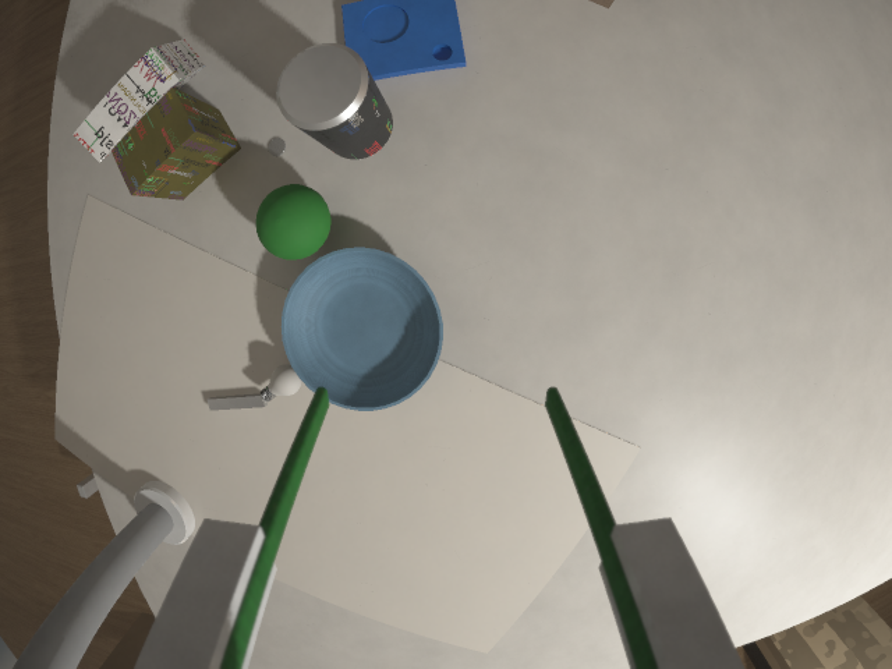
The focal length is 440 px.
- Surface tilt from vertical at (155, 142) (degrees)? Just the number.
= 90
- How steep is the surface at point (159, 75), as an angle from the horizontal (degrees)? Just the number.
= 35
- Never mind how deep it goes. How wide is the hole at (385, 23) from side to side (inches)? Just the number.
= 2
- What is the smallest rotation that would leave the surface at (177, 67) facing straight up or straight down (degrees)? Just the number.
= 89
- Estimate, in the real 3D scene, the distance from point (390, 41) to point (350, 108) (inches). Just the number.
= 6
